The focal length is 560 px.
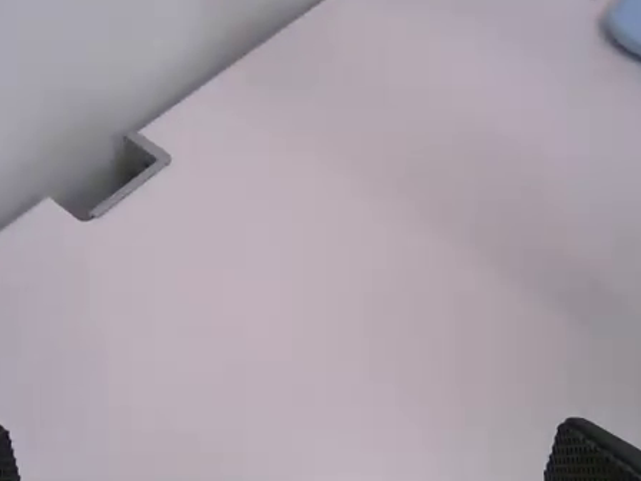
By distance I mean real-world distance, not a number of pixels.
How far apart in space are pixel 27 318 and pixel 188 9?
20.8 centimetres

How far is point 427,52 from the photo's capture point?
42.3 cm

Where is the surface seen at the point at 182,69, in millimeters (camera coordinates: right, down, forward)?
(-93, -115, 371)

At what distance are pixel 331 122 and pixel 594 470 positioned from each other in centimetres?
30.4

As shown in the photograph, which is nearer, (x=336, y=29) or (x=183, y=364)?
(x=183, y=364)

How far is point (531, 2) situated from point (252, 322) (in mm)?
380

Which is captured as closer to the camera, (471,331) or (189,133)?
(471,331)

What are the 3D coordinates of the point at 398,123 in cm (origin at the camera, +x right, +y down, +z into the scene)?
(5.1, -7.7, 37.4)

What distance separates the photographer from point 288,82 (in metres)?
0.382

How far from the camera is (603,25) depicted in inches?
18.80

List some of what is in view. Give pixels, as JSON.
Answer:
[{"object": "small notch", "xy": [120, 176]}]

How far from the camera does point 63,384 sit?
24.3 cm

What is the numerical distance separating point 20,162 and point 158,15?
0.116m

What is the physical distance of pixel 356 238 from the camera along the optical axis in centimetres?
31.5

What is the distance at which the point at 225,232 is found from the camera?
0.997 feet

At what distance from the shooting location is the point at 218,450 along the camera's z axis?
0.238 meters

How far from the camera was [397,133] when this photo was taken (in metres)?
0.368
